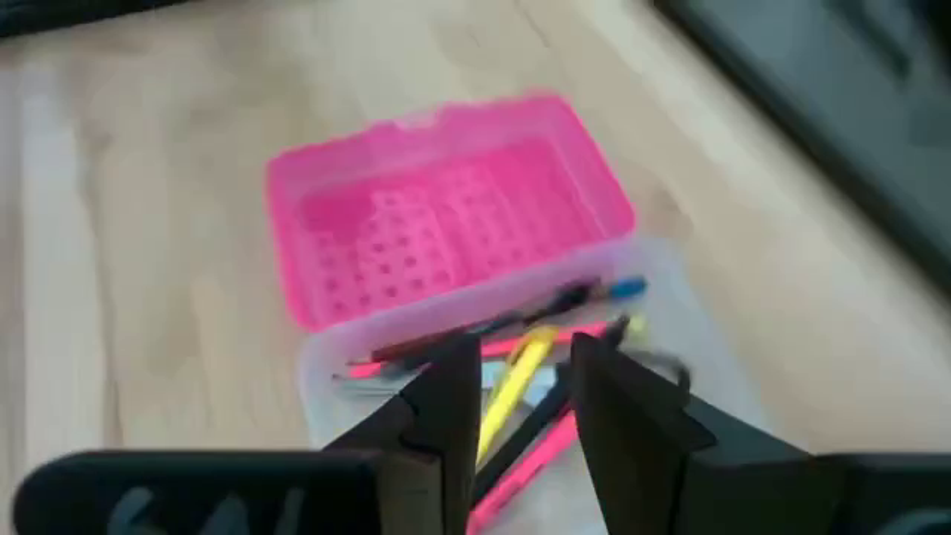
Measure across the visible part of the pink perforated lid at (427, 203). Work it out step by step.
True size ≈ 21.8 cm
Opposite edges: (276, 248), (600, 153)
Apparent size = sqrt((600 - 276)^2 + (248 - 153)^2) = 338 px
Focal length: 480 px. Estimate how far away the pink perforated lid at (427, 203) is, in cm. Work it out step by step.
Distance from the camera = focal length * true size / apparent size = 480 * 21.8 / 338 = 31.0 cm
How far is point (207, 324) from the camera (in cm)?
28.0
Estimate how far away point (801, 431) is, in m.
0.254
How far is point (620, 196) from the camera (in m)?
0.304
